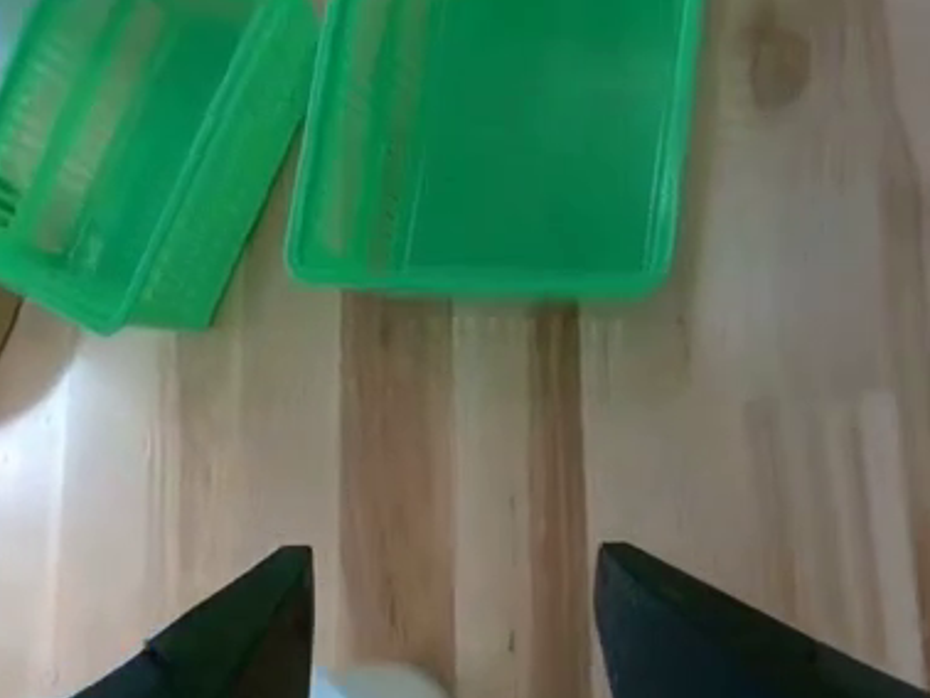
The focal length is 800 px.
Q1. In this image, is the green basket at pixel column 121, row 168 less than 60 centimeters from the tips of the fingers? (Y/N)
A1. Y

